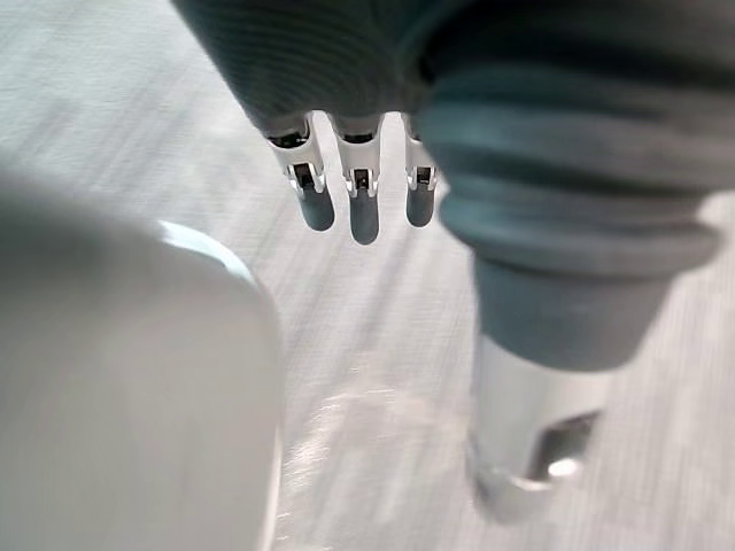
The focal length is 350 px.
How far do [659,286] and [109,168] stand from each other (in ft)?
2.274

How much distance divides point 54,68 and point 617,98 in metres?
0.781

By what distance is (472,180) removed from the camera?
57 mm

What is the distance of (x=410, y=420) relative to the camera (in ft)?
1.656

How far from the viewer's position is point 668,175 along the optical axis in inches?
1.93

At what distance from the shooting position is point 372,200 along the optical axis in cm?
17.5

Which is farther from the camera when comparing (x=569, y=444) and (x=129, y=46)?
(x=129, y=46)

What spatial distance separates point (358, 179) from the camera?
15.2 centimetres

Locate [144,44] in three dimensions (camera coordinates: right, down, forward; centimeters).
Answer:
(-40.0, -41.4, 58.9)

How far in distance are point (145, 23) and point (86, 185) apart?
0.314m

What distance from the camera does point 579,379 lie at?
0.249 feet

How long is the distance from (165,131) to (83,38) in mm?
190

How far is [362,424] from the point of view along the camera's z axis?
496 millimetres

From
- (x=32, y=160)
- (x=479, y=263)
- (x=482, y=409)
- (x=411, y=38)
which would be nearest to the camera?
(x=411, y=38)

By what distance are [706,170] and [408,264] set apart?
1.673ft

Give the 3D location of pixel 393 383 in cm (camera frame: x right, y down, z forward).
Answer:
(2.4, 14.7, 51.3)

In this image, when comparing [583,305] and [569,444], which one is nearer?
[583,305]

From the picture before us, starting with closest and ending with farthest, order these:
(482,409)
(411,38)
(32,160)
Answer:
1. (411,38)
2. (482,409)
3. (32,160)

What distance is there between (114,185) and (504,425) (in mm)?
657

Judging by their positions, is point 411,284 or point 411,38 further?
point 411,284

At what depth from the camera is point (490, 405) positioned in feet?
0.300

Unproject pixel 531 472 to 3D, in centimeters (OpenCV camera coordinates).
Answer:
(4.7, 5.7, 10.5)

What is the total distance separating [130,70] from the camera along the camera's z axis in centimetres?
57.4
